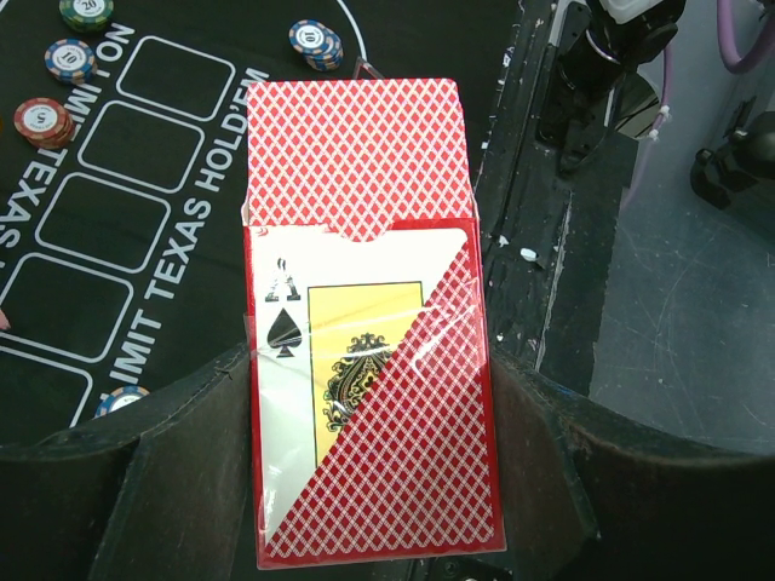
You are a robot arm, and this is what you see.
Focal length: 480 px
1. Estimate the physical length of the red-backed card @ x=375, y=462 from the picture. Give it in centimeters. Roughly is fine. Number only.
13
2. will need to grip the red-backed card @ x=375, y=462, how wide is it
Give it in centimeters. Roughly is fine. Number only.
6
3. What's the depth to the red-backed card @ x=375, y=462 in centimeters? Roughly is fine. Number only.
12
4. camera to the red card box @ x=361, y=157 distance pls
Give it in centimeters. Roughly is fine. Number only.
14
